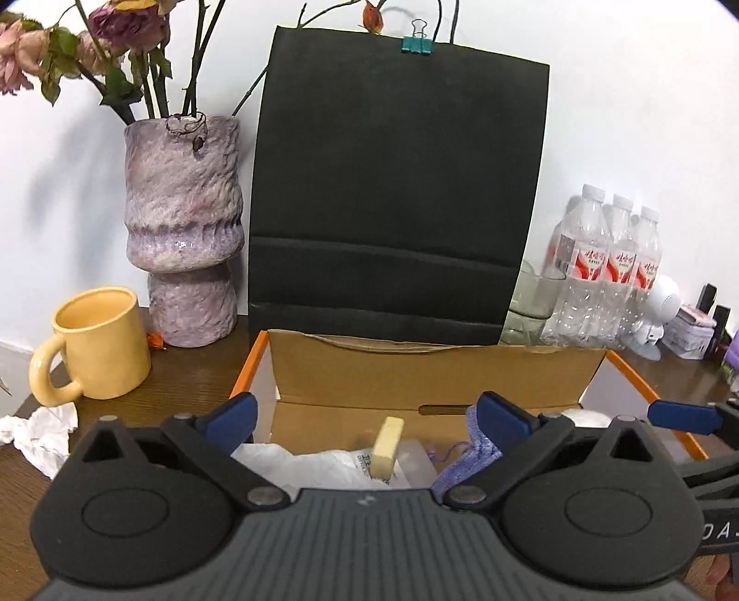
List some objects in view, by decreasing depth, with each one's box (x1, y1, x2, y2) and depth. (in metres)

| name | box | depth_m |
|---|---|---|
| white small fan | [627, 275, 682, 361] | 0.389 |
| clear plastic bottle | [591, 195, 637, 347] | 0.380 |
| clear plastic bottle | [619, 206, 663, 343] | 0.375 |
| clear glass cup | [500, 260, 565, 345] | 0.369 |
| clear plastic bottle | [554, 184, 610, 345] | 0.368 |
| cardboard box | [232, 330, 657, 454] | 0.285 |
| black paper bag | [248, 28, 549, 344] | 0.285 |
| purple ceramic vase | [125, 116, 244, 347] | 0.269 |
| yellow mug | [29, 287, 151, 407] | 0.227 |
| crumpled white tissue | [231, 443, 390, 500] | 0.152 |

